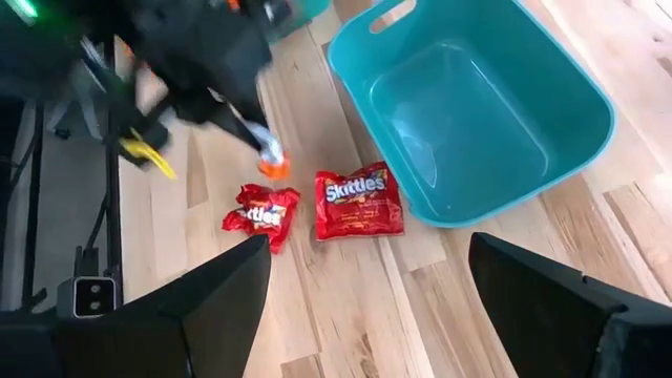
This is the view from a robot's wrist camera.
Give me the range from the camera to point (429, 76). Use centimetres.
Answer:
About 34.4 centimetres.
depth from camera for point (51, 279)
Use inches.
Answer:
The camera is 62.3 inches from point (51, 279).
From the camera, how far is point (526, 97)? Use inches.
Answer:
Somewhere near 11.3 inches.
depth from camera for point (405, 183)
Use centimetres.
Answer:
That's 28.9 centimetres.
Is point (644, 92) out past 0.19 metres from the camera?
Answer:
yes
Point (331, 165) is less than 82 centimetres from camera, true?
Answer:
yes
